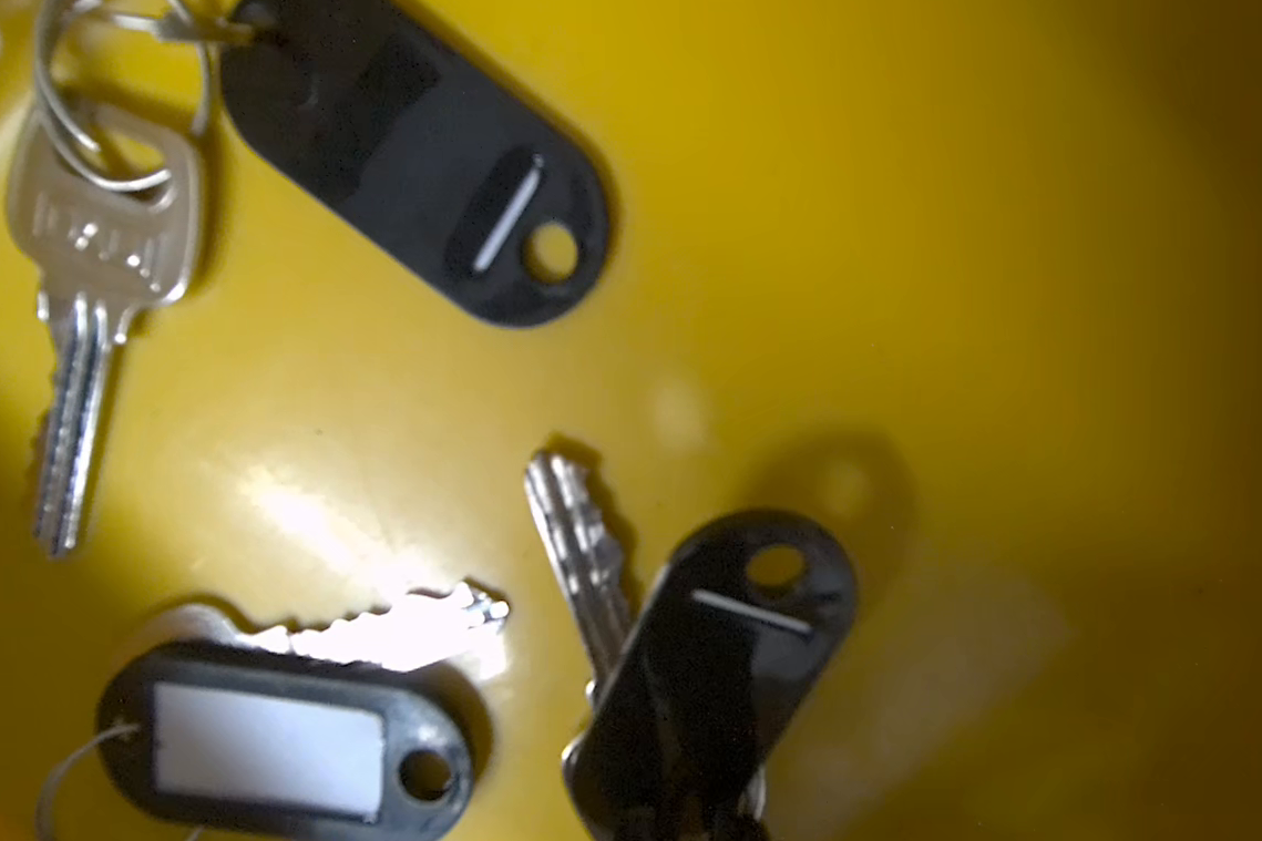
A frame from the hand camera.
Need to know how long the black-tagged key seen at (365, 108) is before moving on.
A: 8.1 centimetres B: 4.9 centimetres
Answer:
B
Do you know how wide the black-tagged key seen at (365, 108) is?
Answer:
2.2 centimetres.
